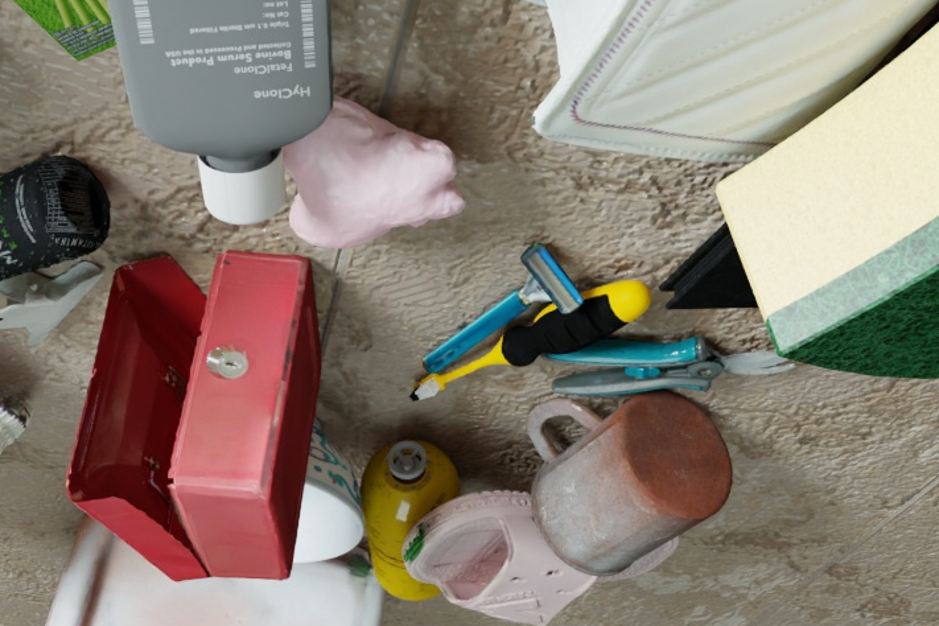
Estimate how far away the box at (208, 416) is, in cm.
68.4
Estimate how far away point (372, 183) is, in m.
0.551
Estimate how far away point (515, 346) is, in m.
0.701
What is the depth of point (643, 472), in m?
0.732
